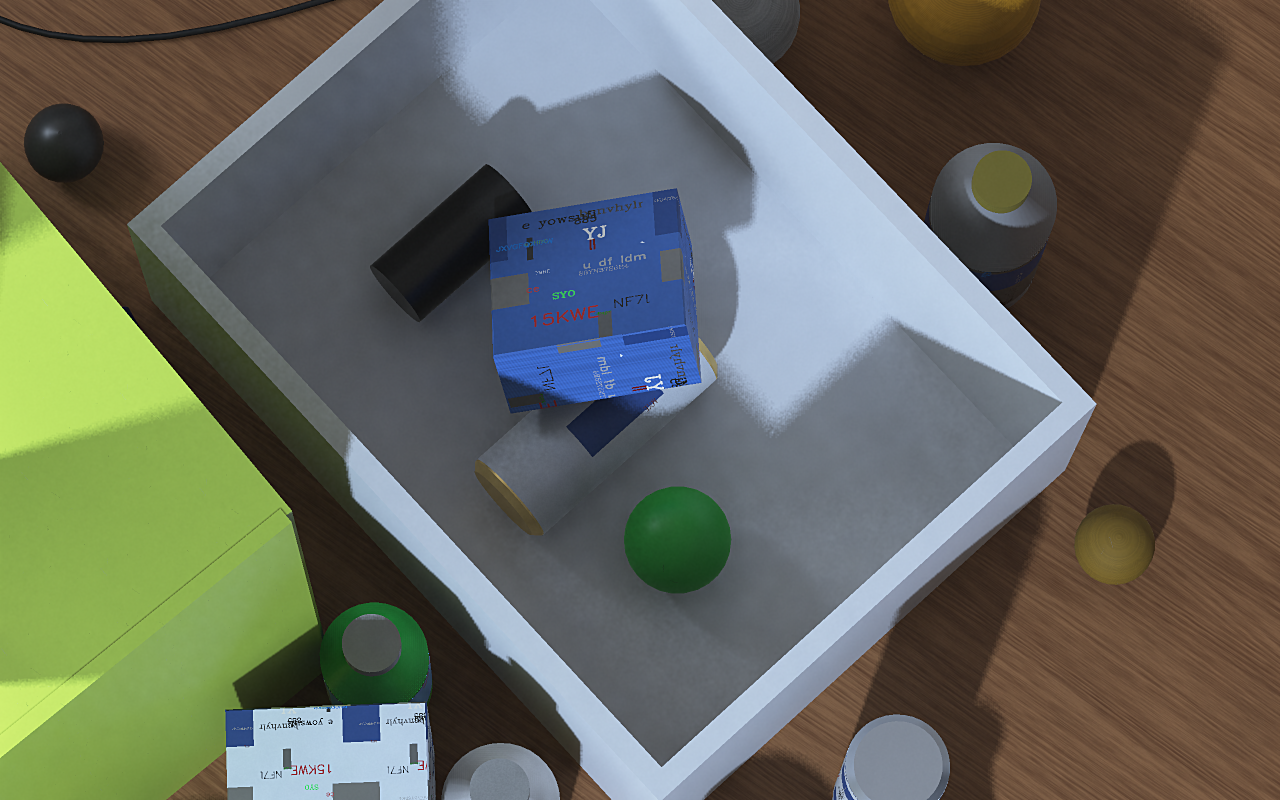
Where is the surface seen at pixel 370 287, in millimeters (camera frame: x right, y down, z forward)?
(-145, -61, 2853)

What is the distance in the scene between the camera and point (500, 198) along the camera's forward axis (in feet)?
9.264

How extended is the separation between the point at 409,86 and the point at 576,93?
9.5cm

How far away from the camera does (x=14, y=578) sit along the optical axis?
94.66 inches

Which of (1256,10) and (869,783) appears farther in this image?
(1256,10)

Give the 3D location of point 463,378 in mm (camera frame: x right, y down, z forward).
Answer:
(-95, -12, 2844)

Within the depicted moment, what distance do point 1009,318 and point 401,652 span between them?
1.158 feet

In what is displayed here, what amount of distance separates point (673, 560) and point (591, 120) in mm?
261

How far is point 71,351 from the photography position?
242.7 centimetres

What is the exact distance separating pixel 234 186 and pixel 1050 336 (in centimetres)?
45.4

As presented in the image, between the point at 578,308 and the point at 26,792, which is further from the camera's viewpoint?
the point at 578,308

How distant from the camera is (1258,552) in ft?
9.296

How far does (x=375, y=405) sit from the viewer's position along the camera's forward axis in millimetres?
2840

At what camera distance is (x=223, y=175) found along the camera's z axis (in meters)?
2.700

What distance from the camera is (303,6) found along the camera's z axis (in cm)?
288.5

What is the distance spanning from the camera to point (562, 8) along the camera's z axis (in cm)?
288.8

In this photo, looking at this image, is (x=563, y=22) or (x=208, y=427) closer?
(x=208, y=427)

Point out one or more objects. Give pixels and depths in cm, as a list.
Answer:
- bottle [995,215]: 271.6 cm
